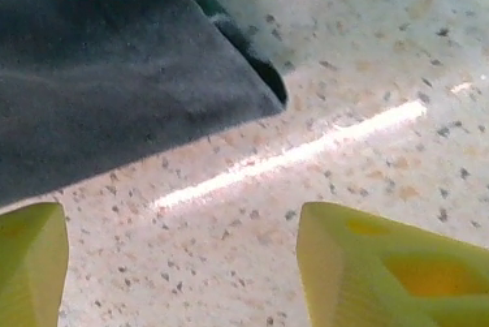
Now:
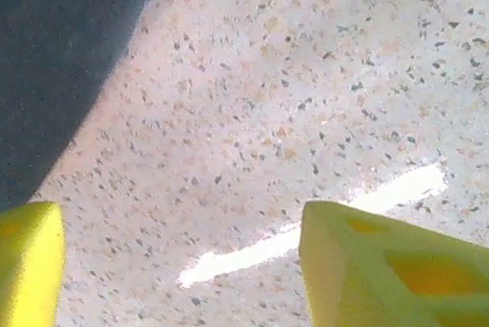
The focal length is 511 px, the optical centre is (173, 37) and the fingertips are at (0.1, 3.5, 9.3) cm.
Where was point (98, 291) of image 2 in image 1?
[103, 323]
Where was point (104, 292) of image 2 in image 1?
[112, 325]
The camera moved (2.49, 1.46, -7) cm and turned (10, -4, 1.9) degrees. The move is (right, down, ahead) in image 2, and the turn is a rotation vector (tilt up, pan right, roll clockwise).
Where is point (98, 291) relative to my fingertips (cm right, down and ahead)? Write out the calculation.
In image 1: (103, 323)
Lens distortion: small
Without the rotation = (103, 323) rotated by (-10, 4, -1.9) degrees = (145, 454)
Shift in y = 454 − 291 = 163 px
Pixels from centre = 454 − 37 = 417 px
Depth = (focal length × move down − pixels from centre × move ahead) / shift = (511 × 1.46 − 417 × (-7)) / 163 = (746.06 − (-2919)) / 163 = 3665.06 / 163 = 22.5 cm
Right of the camera = (x − centre x) × depth / focal length = (98 − 173) × 22.5 / 511 = -3.3 cm
Down from the camera = (y − centre y) × depth / focal length = (291 − 37) × 22.5 / 511 = 11.2 cm
Offset = (right, down, depth) − fingertips = (-3.3, 11.2, 22.5) − (0.1, 3.5, 9.3) = (-3.4, 7.7, 13.2) cm
Would closing now pinch that exact spot? no
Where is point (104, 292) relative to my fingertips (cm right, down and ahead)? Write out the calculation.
In image 1: (112, 325)
Lens distortion: small
Without the rotation = (112, 325) rotated by (-10, 4, -1.9) degrees = (155, 456)
Shift in y = 456 − 292 = 164 px
Pixels from centre = 456 − 37 = 419 px
Depth = (focal length × move down − pixels from centre × move ahead) / shift = (511 × 1.46 − 419 × (-7)) / 164 = (746.06 − (-2933)) / 164 = 3679.06 / 164 = 22.4 cm
Right of the camera = (x − centre x) × depth / focal length = (104 − 173) × 22.4 / 511 = -3.0 cm
Down from the camera = (y − centre y) × depth / focal length = (292 − 37) × 22.4 / 511 = 11.2 cm
Offset = (right, down, depth) − fingertips = (-3.0, 11.2, 22.4) − (0.1, 3.5, 9.3) = (-3.1, 7.7, 13.1) cm
Would closing now pinch that exact spot? no
